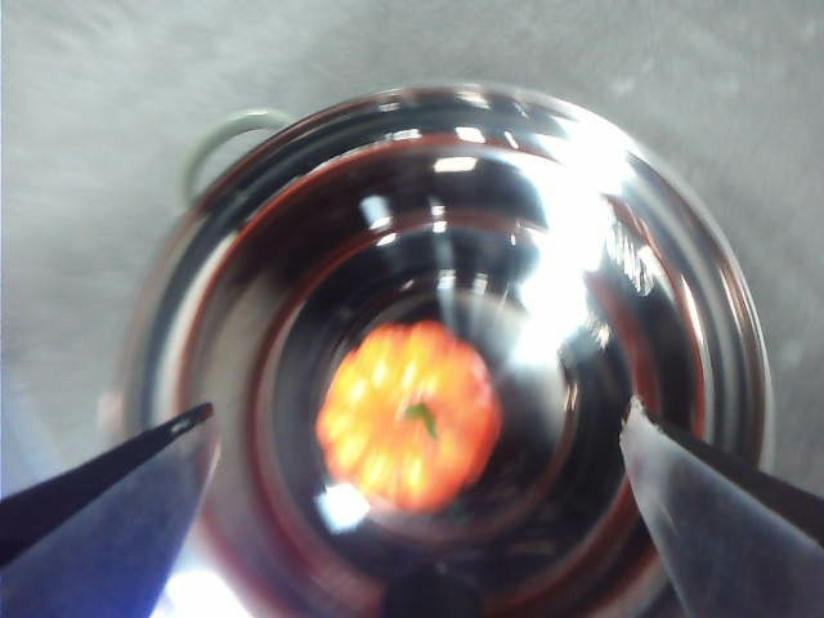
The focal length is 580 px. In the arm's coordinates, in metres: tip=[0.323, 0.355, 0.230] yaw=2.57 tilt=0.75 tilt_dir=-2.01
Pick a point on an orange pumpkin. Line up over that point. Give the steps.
Orange pumpkin: at (407, 428)
Going straight down, the gripper lands at: (451, 468)
Offset right in the picture ≈ -0.017 m
Offset up in the picture ≈ 0.015 m
Picture right, in the arm's axes = (cos(yaw), sin(yaw)) = (cos(2.57), sin(2.57)) = (-0.841, 0.541)
Picture up, in the arm's axes = (-sin(yaw), cos(yaw)) = (-0.541, -0.841)
Move = offset right × picture right + offset up × picture up = -0.017 × (-0.841, 0.541) + 0.015 × (-0.541, -0.841) = (0.006, -0.022) m
Target = tip + move = (0.323, 0.355) + (0.006, -0.022) = (0.329, 0.333) m
Distance to move = √(0.006² + (-0.022)²) = 0.023 m
Lined up already (within 0.02 m)? 0.023 ≥ 0.02, so no
